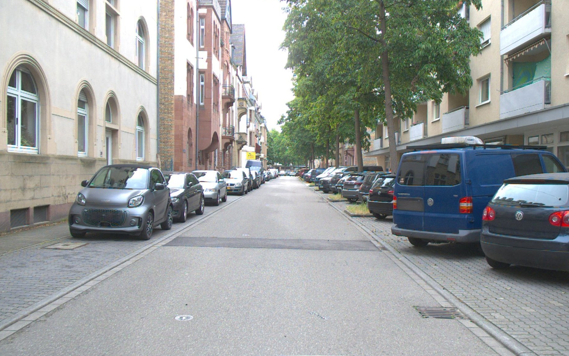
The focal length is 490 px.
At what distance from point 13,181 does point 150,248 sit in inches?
151

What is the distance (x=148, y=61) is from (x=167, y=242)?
44.4 ft

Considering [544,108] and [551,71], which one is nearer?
[544,108]

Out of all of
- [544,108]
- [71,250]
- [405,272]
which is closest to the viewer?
[405,272]

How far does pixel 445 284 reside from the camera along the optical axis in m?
6.98

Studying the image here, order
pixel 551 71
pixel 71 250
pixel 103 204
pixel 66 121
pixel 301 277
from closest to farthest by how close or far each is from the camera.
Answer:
pixel 301 277 → pixel 71 250 → pixel 103 204 → pixel 66 121 → pixel 551 71

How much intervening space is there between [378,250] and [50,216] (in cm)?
841

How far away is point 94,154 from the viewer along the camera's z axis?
51.9 feet

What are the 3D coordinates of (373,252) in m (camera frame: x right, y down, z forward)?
(1.73, 1.37, 9.63)

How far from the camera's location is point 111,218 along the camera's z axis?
33.9ft

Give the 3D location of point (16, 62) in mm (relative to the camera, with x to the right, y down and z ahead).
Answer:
(-6072, -2488, 11261)

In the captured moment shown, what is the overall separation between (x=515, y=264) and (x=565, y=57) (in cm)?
1297

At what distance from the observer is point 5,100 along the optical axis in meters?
10.8

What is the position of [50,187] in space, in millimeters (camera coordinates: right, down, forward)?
(-5991, 224, 12757)

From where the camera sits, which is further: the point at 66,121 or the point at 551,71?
the point at 551,71

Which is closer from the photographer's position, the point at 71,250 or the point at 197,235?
the point at 71,250

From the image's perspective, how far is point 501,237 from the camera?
7.28 metres

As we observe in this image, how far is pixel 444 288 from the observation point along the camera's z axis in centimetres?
686

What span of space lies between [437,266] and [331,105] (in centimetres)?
2297

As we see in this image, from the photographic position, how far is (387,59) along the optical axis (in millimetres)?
18814

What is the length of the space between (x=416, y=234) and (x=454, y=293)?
2884 millimetres

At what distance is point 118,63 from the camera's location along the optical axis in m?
18.1

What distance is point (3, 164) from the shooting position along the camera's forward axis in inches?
418
